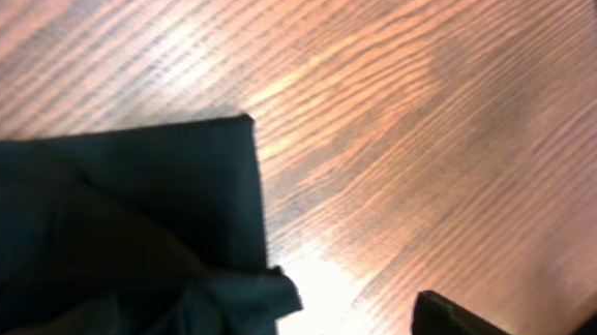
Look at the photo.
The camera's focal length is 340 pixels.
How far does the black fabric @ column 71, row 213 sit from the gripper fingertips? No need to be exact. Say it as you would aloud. Fifteen centimetres.
